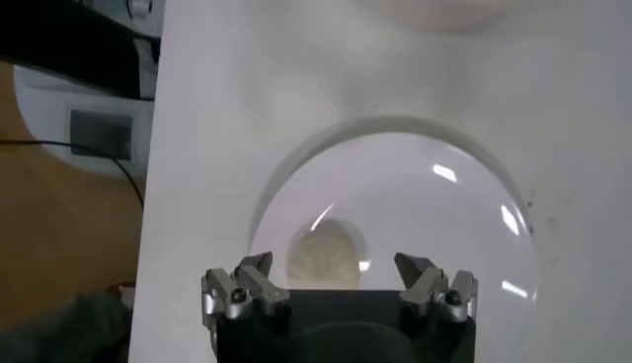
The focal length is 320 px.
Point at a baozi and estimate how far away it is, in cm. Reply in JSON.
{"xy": [328, 255], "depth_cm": 36.1}
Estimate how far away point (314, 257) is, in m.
0.360
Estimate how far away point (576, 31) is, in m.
0.374
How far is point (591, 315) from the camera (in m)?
0.373
